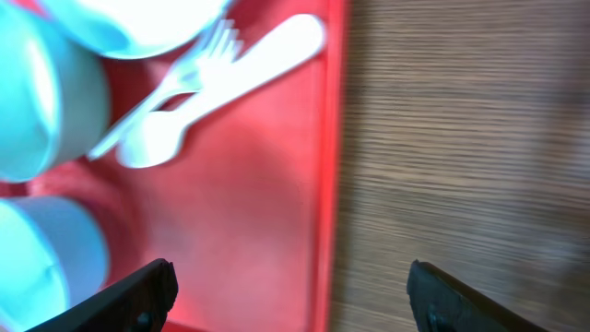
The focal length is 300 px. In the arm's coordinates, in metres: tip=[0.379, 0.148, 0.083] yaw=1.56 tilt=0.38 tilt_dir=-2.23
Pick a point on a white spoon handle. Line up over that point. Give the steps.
White spoon handle: at (293, 41)
Spot straight below the gripper: (334, 201)
Gap right in the picture ≈ -0.025 m
Gap up in the picture ≈ 0.086 m
Picture right, in the arm's axes = (cos(yaw), sin(yaw)) = (cos(1.56), sin(1.56)) = (0.011, 1.000)
Picture up, in the arm's axes = (-sin(yaw), cos(yaw)) = (-1.000, 0.011)
Move = gap right * picture right + gap up * picture up = -0.025 * (0.011, 1.000) + 0.086 * (-1.000, 0.011) = (-0.086, -0.024) m
New position = tip + move = (0.379, 0.148) + (-0.086, -0.024) = (0.293, 0.124) m
Distance to move = sqrt((-0.086)^2 + (-0.024)^2) = 0.089 m
Lined up before moving (within 0.02 m)? 0.089 >= 0.02, so no
